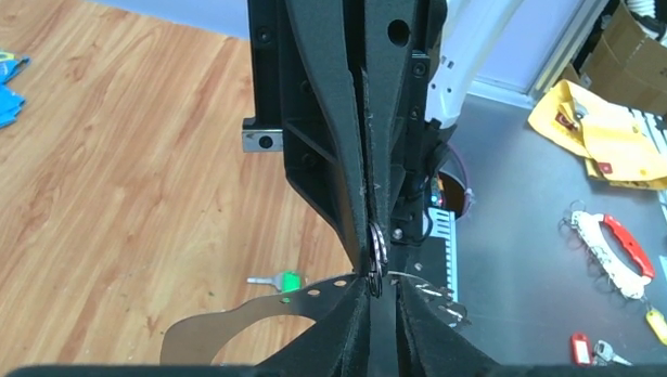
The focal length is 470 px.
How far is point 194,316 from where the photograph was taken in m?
0.491

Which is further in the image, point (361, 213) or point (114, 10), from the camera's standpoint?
point (114, 10)

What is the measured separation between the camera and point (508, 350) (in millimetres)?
535

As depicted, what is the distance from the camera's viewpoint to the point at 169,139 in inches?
25.81

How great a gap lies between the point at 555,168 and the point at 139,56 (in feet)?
2.238

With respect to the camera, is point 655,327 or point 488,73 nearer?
point 655,327

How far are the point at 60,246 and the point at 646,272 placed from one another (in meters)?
0.765

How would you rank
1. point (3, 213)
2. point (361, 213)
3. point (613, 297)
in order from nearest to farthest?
point (361, 213) → point (3, 213) → point (613, 297)

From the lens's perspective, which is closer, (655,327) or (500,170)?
(655,327)

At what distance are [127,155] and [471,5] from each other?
1.484 feet

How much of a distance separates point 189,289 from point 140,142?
0.746ft

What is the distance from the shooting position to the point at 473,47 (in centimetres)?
48.4

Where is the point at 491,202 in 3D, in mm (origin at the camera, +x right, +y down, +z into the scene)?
(238, 20, 683)

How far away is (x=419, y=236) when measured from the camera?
61.4 cm

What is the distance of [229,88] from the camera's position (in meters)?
0.737

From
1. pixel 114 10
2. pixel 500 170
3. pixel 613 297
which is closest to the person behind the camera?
pixel 613 297

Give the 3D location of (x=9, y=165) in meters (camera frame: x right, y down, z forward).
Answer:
(-0.379, -0.026, 0.590)

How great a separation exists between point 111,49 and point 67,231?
0.325 m

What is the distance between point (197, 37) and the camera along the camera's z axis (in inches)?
31.52

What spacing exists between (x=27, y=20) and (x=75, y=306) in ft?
1.599

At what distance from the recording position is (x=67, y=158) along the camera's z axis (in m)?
0.610

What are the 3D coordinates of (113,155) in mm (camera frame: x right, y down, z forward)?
(-276, -40, 624)

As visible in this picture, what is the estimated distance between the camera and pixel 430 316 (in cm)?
10.2
